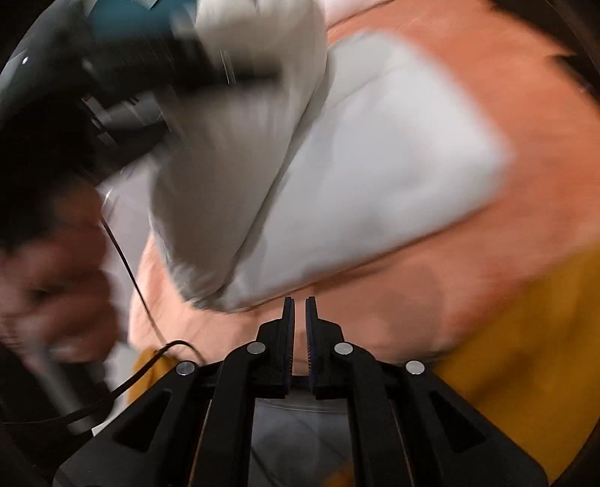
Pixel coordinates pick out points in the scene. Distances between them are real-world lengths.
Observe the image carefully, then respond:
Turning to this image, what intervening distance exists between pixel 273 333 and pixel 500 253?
0.489 ft

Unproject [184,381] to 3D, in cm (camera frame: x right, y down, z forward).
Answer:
(-4.3, 5.1, 6.8)

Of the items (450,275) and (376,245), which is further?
(376,245)

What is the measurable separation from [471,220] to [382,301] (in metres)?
0.09

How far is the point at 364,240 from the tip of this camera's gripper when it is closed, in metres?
0.07

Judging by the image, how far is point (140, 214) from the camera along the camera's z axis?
1.30m

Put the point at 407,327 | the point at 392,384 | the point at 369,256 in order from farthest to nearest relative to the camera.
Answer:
1. the point at 369,256
2. the point at 407,327
3. the point at 392,384

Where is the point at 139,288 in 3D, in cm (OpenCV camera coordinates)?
(-51.2, 14.0, 60.7)

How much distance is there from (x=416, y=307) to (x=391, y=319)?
0.064 ft

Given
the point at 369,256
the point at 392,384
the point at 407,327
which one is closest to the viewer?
the point at 392,384

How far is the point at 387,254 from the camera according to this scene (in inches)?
6.55

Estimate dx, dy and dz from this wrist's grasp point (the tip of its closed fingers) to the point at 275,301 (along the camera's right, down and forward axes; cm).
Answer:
(-2.5, 1.9, 9.3)

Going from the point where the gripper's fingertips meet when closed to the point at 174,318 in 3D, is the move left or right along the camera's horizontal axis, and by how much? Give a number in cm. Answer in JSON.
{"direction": "left", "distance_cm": 22.0}

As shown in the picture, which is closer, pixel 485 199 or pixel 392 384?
pixel 392 384

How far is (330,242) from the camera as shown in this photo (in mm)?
172

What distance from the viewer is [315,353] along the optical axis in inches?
3.48

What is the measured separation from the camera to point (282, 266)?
0.619 feet

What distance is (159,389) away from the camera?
6.1 cm

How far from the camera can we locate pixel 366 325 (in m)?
0.16

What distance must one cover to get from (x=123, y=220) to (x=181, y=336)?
1.32m

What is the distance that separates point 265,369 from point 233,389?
19 mm

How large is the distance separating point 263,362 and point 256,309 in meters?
0.15

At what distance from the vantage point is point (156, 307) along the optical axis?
17.02 inches

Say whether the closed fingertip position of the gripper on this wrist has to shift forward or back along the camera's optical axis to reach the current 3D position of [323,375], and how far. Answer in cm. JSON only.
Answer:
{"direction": "back", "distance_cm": 5.2}

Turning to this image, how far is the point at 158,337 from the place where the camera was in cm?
37.9

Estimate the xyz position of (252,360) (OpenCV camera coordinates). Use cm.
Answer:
(-1.8, 4.5, 8.0)

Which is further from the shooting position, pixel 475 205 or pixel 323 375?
pixel 475 205
